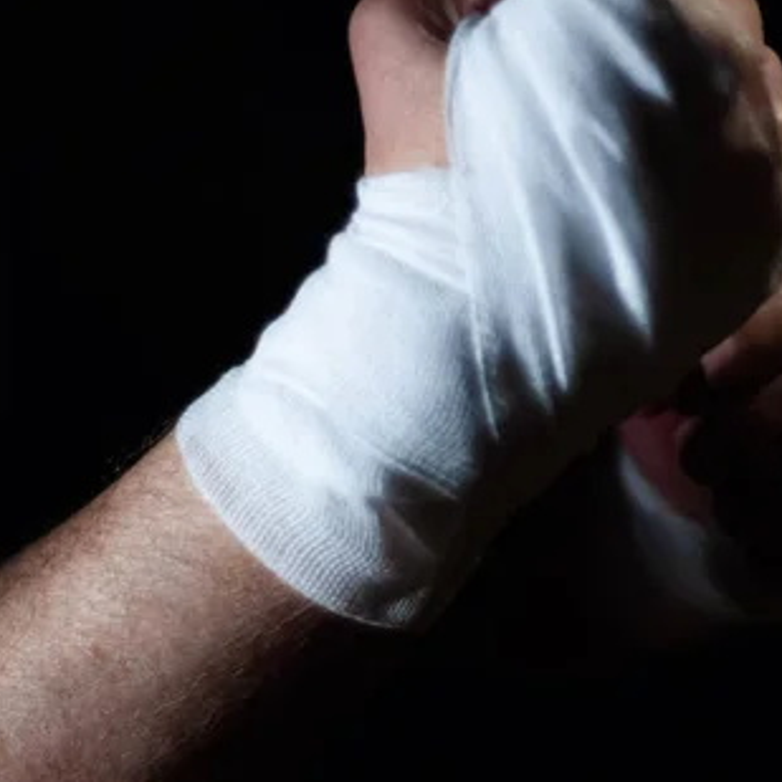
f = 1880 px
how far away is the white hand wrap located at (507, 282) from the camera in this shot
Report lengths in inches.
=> 17.9 inches
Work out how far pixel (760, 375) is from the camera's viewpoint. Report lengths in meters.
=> 0.591 meters
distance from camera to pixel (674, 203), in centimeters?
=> 45.8 centimeters
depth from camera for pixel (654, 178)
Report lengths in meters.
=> 0.456 meters
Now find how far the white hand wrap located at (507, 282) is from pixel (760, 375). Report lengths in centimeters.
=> 15.5 centimeters
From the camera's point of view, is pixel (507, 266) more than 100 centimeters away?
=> Nope
